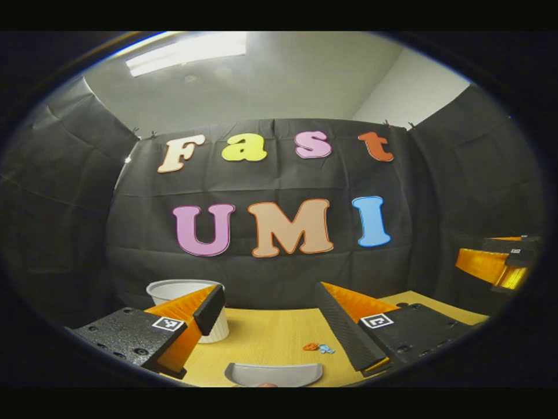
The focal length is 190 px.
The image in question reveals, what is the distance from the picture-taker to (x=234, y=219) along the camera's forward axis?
0.546 meters

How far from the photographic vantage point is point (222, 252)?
52.8 cm

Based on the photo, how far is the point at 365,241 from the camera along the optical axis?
529mm

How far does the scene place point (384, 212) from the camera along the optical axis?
546 millimetres

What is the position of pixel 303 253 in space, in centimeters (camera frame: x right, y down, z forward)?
(7.4, 14.6, 52.2)

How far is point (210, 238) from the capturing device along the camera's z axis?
539 mm

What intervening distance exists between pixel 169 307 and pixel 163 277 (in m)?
0.597

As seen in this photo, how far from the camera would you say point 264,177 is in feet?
1.885

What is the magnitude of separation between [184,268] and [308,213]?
0.444 meters

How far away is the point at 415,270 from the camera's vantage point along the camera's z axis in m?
0.514

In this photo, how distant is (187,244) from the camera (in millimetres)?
534

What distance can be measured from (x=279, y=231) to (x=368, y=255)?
298 millimetres

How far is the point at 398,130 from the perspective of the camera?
0.600 meters

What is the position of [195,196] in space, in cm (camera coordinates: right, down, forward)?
(-27.8, -5.0, 56.5)

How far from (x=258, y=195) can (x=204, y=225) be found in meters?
0.204

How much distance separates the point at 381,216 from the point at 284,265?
14.21 inches

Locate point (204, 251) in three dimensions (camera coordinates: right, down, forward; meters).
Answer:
(-0.231, 0.150, 0.528)

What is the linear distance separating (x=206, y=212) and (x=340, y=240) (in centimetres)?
42.9
